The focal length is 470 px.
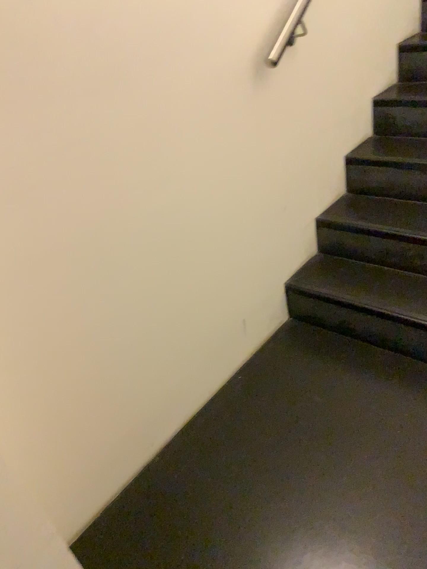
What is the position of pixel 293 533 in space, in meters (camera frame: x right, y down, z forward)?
(0.22, 0.68, 1.26)

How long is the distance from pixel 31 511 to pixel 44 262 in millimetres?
537

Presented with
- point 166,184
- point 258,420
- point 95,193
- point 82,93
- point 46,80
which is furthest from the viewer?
point 258,420

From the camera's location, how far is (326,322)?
188cm

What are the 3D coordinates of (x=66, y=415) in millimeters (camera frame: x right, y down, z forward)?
(-384, 362, 1246)

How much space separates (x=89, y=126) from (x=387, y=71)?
5.45ft

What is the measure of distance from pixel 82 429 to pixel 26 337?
1.13 ft

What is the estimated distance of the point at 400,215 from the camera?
1.90 m

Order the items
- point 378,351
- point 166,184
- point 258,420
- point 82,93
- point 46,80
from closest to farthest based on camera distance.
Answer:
point 46,80 < point 82,93 < point 166,184 < point 258,420 < point 378,351

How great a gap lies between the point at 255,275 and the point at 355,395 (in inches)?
21.5

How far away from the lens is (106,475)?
4.65 ft

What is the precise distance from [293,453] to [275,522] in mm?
226

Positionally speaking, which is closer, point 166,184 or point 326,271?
point 166,184

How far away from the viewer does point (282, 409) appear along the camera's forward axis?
5.33 feet

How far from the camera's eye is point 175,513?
4.50 feet

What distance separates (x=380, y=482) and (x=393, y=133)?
1.48m

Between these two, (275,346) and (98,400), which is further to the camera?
(275,346)

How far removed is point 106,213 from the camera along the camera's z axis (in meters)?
1.19

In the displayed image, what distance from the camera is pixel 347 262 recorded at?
1976 mm

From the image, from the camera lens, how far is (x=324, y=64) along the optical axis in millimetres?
1778

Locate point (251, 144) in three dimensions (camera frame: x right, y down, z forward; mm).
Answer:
(129, -444, 1570)

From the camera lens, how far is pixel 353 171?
2.09 meters

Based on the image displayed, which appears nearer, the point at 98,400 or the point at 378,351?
the point at 98,400
